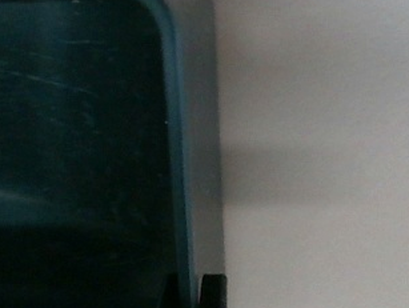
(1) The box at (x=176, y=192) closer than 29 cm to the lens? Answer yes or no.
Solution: yes
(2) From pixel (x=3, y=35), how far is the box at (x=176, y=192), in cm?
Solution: 13.0 cm
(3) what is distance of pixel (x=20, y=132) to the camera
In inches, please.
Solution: 9.5 in
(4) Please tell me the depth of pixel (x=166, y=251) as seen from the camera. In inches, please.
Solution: 9.8 in
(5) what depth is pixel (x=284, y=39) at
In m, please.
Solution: 0.226 m
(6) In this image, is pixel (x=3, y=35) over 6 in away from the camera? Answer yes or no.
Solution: yes
